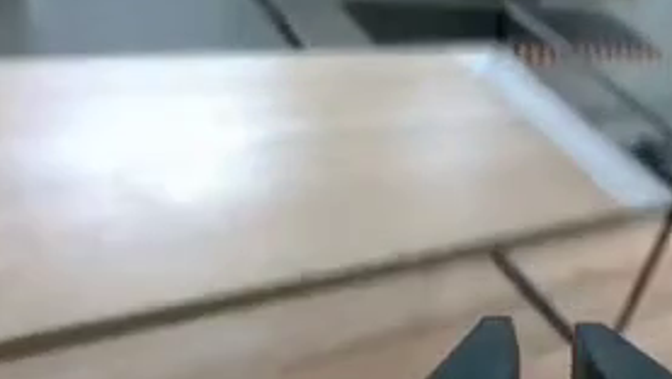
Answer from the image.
[request] Find the distance between the spot at (333,3) and the camera. A rough figure will do.
[reply] Roughly 3.23 meters from the viewpoint.
[request] From where this photo was taken, how far away is the spot at (30,334)? A rough figure will do.
[reply] Maybe 0.29 meters.
[request] How far apart are the spot at (333,3) and the spot at (386,156) in real space, point to point? A rough figure will do.
[reply] The distance is about 2.89 meters.
[request] How far back from the lens is the spot at (554,122)? A rough figure will do.
[reply] About 0.50 meters.
